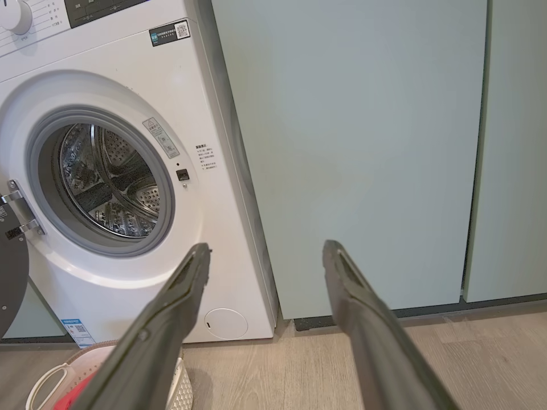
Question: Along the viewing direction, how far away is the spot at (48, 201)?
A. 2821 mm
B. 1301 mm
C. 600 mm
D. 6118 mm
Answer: C

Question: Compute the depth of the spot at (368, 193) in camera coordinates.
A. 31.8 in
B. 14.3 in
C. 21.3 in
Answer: C

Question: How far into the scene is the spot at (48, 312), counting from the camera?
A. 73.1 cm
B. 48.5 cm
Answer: A

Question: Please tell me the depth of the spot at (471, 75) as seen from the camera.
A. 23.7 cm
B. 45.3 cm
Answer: B

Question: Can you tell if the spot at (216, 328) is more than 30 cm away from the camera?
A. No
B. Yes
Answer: B

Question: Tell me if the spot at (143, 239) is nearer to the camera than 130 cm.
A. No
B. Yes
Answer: B

